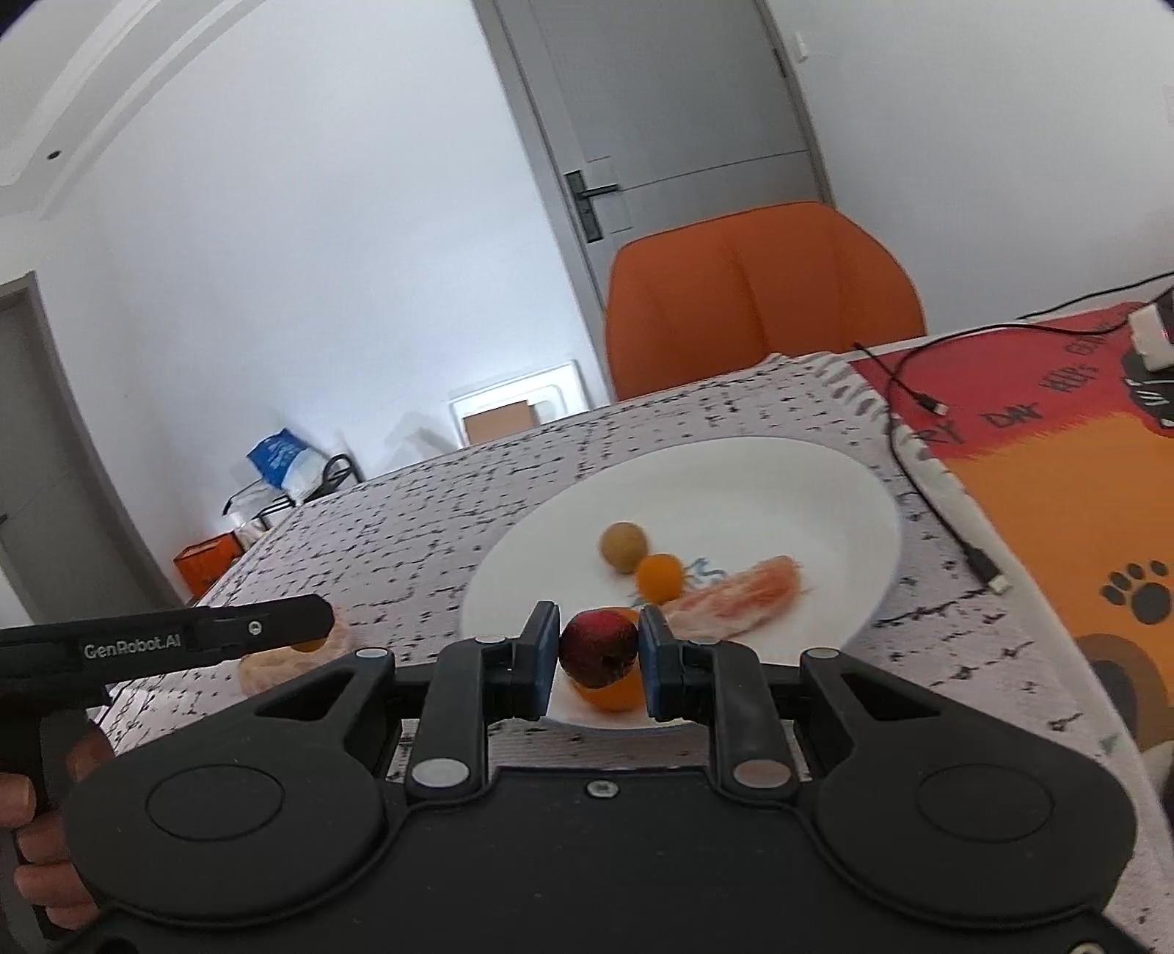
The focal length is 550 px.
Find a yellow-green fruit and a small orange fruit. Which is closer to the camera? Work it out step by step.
Yellow-green fruit: at (621, 544), depth ≈ 28.3 cm
Small orange fruit: at (658, 574), depth ≈ 25.1 cm
Compare the depths: 25.1 < 28.3
Closer to the camera: small orange fruit
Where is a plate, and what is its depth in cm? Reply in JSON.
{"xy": [727, 505], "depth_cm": 29.9}
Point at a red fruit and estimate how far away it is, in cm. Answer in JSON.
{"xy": [596, 647], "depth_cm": 11.9}
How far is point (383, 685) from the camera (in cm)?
8.0
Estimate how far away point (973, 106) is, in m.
0.615
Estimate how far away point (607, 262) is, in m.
1.611
